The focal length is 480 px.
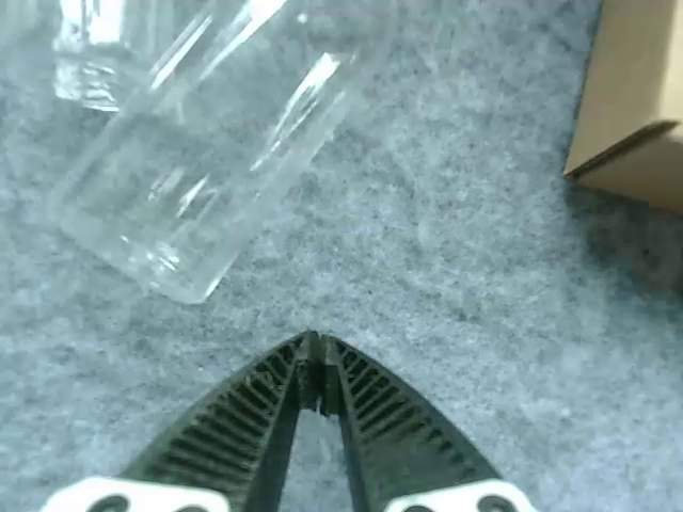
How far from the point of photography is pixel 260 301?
0.135m

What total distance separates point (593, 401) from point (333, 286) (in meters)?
0.081

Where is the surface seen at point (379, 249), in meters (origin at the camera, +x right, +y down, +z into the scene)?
(0.007, -0.002, 0.139)

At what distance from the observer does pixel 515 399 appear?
136 millimetres

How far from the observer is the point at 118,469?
0.126m

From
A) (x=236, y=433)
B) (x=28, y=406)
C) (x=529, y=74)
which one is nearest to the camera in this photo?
(x=236, y=433)

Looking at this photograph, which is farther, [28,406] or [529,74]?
[529,74]

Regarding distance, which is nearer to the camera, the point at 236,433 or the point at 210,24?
the point at 236,433

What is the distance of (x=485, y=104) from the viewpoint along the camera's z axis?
14.6cm

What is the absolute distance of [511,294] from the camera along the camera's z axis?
0.458 ft

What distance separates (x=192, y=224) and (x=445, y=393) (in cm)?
8.6

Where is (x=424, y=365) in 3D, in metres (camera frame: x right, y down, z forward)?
(0.020, 0.031, 0.136)

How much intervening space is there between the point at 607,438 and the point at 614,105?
0.300 ft

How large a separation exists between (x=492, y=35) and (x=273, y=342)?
0.375ft

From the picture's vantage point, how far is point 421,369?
13.5 cm

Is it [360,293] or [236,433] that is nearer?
[236,433]

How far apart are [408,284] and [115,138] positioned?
0.094 m

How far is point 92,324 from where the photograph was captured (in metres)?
0.131

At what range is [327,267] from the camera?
137 mm

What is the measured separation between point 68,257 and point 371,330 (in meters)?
0.086

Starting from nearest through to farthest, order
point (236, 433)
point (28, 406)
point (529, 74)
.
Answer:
point (236, 433)
point (28, 406)
point (529, 74)

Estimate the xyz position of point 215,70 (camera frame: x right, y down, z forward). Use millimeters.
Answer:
(-41, -55, 143)

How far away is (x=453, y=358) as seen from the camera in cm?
13.6
